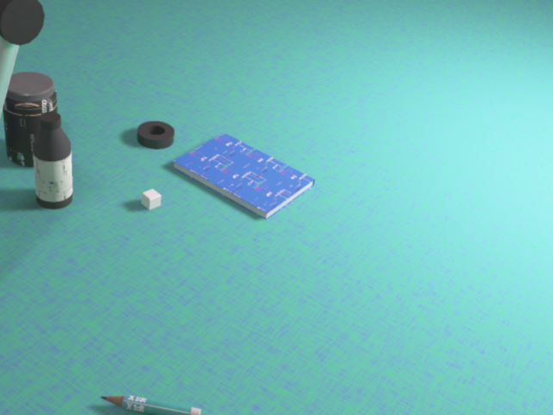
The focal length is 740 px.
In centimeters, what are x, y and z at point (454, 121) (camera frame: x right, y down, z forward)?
(36.5, -17.7, 153.6)

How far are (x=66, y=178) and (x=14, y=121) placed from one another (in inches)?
5.44

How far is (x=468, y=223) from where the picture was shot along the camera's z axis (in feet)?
4.109

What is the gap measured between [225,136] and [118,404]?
61.4 centimetres

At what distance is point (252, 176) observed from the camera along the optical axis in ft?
4.106

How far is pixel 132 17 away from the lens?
1.738 m

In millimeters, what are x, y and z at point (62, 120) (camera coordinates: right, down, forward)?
(-389, -158, 1338)

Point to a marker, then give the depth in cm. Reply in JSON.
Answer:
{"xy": [150, 405], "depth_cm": 85.0}

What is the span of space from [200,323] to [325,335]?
0.550 ft

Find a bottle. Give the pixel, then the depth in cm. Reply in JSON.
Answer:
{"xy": [52, 163], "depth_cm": 108.2}

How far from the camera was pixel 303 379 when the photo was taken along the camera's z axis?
93.3 centimetres

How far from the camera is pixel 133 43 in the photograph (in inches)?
64.10

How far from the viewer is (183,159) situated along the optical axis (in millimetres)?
1265

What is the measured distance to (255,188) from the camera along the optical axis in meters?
1.224

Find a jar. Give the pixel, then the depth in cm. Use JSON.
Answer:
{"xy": [26, 112], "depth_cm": 114.3}

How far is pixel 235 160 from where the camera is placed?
4.214 feet

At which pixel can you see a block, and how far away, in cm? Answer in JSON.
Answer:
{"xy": [150, 199], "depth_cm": 115.1}
